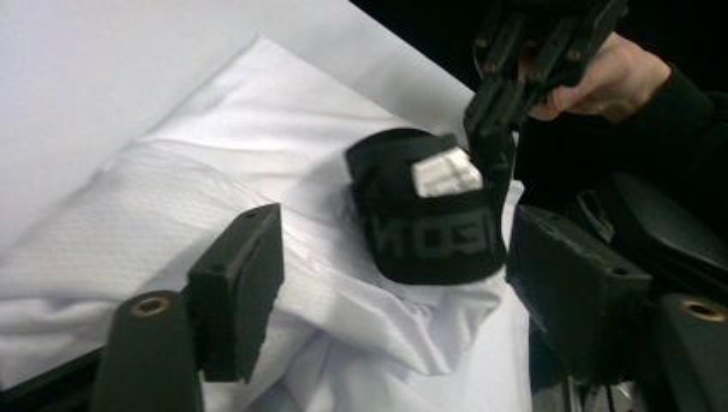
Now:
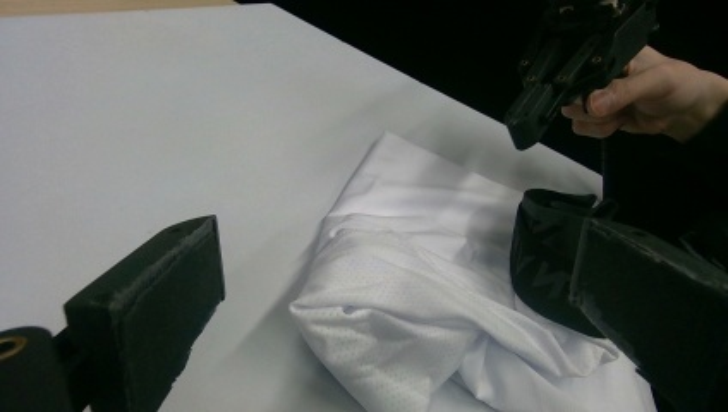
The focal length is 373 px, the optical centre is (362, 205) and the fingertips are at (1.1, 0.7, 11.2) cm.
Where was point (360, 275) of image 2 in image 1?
[98, 239]
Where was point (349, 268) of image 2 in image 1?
[81, 226]
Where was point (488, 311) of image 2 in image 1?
[336, 293]
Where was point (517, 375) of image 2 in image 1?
[367, 378]
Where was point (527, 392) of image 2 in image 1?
[379, 402]
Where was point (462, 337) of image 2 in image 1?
[290, 337]
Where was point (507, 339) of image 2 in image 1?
[357, 333]
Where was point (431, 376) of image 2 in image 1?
[234, 395]
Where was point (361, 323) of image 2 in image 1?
[80, 328]
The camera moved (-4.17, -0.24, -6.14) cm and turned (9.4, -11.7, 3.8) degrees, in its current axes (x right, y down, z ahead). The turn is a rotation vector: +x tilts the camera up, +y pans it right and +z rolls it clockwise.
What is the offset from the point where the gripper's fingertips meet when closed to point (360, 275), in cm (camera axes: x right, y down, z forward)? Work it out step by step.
Match in image 1: (98, 239)
Lens distortion: small
With the camera's turn undone = (98, 239) rotated by (-9.4, 11.7, -3.8) degrees = (198, 309)
Shift in x = 198 − 360 = -162 px
Pixels from centre = 198 − 362 = -164 px
Depth = (focal length × move right − pixels from centre × move ahead) / shift = (373 × (-4.17) − (-164) × (-6.14)) / (-162) = (-1555.41 − 1006.96) / (-162) = -2562.37 / (-162) = 15.8 cm
Right of the camera = (x − centre x) × depth / focal length = (360 − 362) × 15.8 / 373 = -0.1 cm
Down from the camera = (y − centre y) × depth / focal length = (275 − 205) × 15.8 / 373 = 3.0 cm
From the fingertips = (right, down, depth) − fingertips = (-0.1, 3.0, 15.8) − (1.1, 0.7, 11.2) = (-1.2, 2.3, 4.6) cm
If I closed now, would that point be between the fingertips? no
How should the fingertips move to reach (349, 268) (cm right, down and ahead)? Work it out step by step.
Match in image 1: (81, 226)
Lens distortion: small
With the camera's turn undone = (81, 226) rotated by (-9.4, 11.7, -3.8) degrees = (184, 297)
Shift in x = 184 − 349 = -165 px
Pixels from centre = 184 − 362 = -178 px
Depth = (focal length × move right − pixels from centre × move ahead) / shift = (373 × (-4.17) − (-178) × (-6.14)) / (-165) = (-1555.41 − 1092.92) / (-165) = -2648.33 / (-165) = 16.1 cm
Right of the camera = (x − centre x) × depth / focal length = (349 − 362) × 16.1 / 373 = -0.6 cm
Down from the camera = (y − centre y) × depth / focal length = (268 − 205) × 16.1 / 373 = 2.7 cm
From the fingertips = (right, down, depth) − fingertips = (-0.6, 2.7, 16.1) − (1.1, 0.7, 11.2) = (-1.7, 2.0, 4.9) cm
If I closed now, would that point be between the fingertips? no
